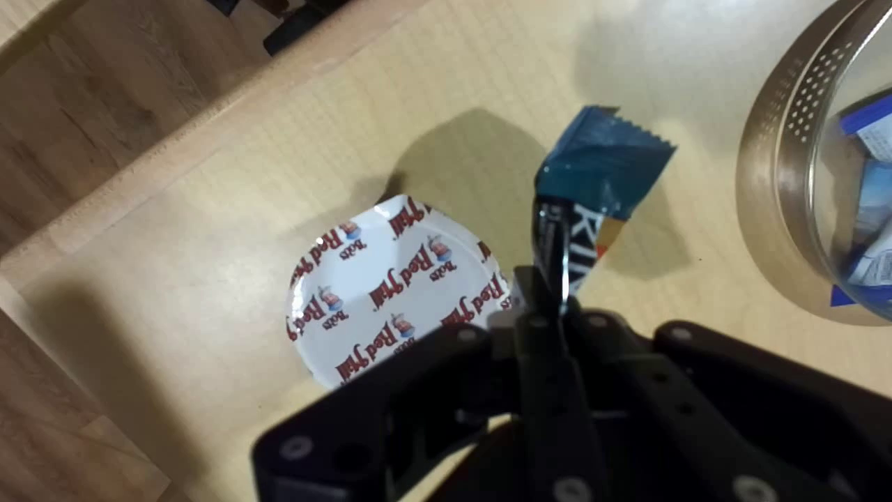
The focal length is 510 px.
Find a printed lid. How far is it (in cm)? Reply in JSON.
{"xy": [398, 276], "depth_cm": 21.6}
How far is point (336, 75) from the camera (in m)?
0.27
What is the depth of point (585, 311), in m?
0.14
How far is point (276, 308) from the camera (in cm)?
30.8
